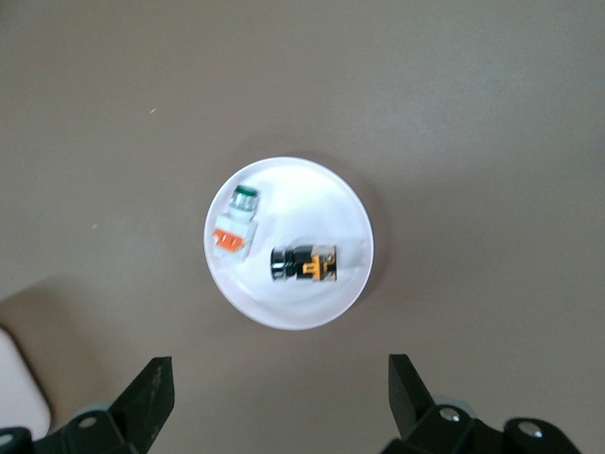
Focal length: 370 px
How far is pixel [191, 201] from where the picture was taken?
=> 423 mm
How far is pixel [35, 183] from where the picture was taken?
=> 470 mm
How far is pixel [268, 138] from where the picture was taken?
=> 387 mm
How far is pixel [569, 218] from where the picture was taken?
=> 333 mm
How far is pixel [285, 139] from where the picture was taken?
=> 383 mm
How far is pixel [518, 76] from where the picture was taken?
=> 322 mm
